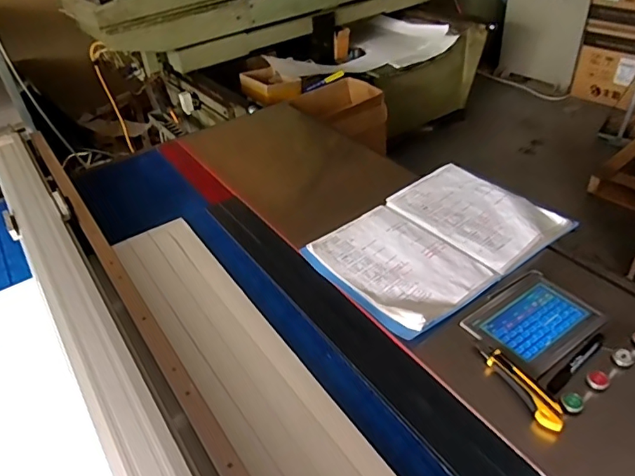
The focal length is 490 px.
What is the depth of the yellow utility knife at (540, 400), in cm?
71.2
